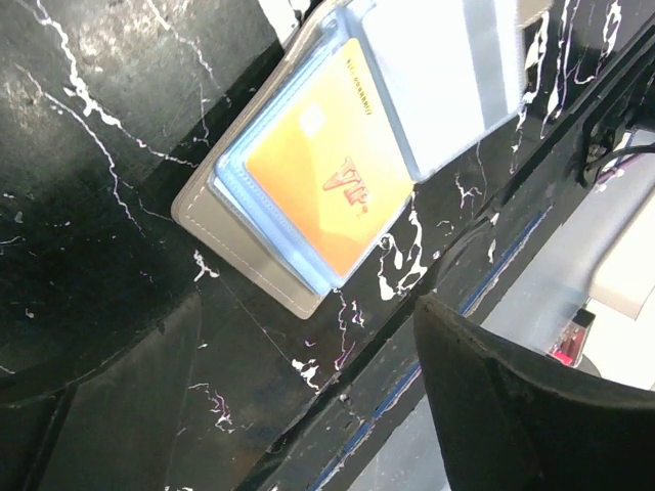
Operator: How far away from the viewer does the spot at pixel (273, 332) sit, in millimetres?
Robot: 200 millimetres.
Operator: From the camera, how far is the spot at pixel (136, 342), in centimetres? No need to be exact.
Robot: 10 centimetres.
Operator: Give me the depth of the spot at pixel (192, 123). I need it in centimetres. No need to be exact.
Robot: 13 centimetres.
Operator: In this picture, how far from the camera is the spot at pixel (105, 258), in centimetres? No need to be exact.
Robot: 13 centimetres.
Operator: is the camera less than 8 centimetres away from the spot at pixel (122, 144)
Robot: No.
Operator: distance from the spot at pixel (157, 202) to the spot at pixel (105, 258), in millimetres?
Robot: 22 millimetres.
